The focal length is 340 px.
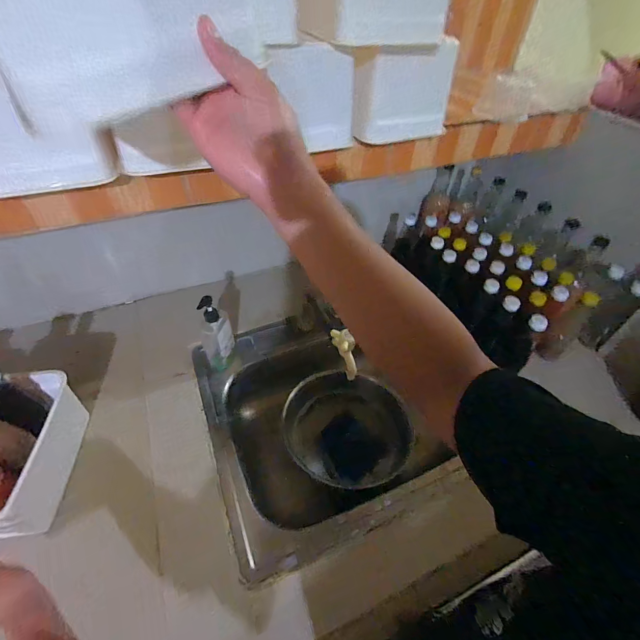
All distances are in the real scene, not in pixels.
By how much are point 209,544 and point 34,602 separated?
236 mm

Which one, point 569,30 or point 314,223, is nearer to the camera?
point 314,223

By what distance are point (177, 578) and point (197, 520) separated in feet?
0.284

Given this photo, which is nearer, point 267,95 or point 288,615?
point 267,95

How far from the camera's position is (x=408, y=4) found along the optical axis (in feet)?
1.550

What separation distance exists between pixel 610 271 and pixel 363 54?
0.750 m

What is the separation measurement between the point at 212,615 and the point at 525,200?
3.667 feet

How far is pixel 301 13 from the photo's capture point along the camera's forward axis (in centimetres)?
46.7

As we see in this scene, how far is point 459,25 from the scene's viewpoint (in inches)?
38.11

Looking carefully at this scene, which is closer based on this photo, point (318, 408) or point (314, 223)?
point (314, 223)

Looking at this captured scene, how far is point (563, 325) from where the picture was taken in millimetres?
848

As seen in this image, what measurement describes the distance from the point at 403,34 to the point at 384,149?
0.178 metres

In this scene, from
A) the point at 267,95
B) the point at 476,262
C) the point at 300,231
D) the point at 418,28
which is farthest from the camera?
the point at 476,262

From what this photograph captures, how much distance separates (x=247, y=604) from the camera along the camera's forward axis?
0.521 m

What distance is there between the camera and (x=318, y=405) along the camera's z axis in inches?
33.47

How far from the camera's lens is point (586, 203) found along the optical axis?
3.014 feet

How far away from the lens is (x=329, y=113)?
0.556 metres

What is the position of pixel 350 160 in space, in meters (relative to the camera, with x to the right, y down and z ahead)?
(0.058, -0.304, 0.643)

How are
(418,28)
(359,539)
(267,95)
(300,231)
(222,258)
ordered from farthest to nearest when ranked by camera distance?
(222,258), (359,539), (418,28), (300,231), (267,95)

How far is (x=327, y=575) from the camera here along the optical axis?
0.552 m

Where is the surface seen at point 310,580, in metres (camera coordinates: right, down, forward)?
(-0.015, 0.422, 0.548)

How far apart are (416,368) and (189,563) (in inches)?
20.50

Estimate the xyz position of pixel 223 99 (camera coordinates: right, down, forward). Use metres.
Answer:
(-0.070, -0.161, 0.247)
